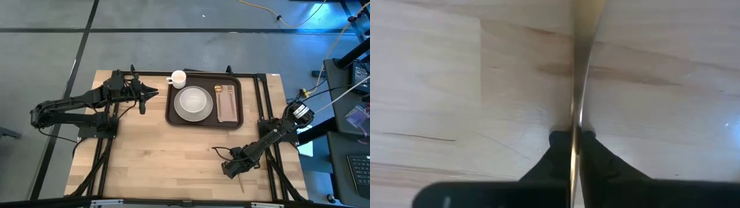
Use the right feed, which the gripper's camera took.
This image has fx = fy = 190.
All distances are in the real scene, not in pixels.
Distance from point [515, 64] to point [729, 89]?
95mm
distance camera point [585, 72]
75mm from the camera.
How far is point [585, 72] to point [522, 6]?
The distance is about 33mm.
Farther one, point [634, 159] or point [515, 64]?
Point [634, 159], I'd say.
